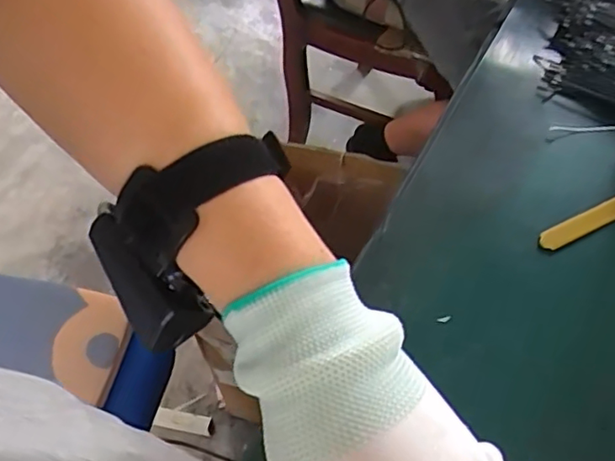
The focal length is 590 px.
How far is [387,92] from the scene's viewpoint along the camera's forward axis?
5.601 feet

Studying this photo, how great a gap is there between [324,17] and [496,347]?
924 mm

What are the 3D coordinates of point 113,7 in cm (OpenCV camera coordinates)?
(-8.2, -9.4, 25.1)

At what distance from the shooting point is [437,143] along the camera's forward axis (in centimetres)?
59.0

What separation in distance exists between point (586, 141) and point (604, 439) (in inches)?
12.18

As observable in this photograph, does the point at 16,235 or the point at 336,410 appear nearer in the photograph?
the point at 336,410

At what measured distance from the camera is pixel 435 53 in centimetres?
110.0

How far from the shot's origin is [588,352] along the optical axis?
1.547 feet

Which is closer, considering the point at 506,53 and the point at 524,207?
the point at 524,207

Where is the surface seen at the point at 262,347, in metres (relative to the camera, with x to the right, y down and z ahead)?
(-0.018, 0.045, 0.228)

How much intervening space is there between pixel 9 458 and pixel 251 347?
18.6 cm

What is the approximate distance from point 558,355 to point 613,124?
0.269 m

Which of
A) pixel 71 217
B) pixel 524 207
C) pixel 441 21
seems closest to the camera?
pixel 524 207

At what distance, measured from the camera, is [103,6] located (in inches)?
9.84

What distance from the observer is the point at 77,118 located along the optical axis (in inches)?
10.20

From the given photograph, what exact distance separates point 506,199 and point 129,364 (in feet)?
2.076

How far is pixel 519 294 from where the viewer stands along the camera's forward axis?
0.516 meters

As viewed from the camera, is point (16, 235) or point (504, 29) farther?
point (16, 235)

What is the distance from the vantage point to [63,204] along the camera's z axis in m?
1.489

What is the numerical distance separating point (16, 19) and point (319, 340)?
18.1cm

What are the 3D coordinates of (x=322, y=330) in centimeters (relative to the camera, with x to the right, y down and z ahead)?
(0.6, 3.8, 22.4)

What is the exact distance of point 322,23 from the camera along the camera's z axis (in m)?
1.226

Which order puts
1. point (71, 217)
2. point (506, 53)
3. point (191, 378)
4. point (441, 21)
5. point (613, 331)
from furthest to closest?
point (71, 217) > point (191, 378) > point (441, 21) > point (506, 53) > point (613, 331)
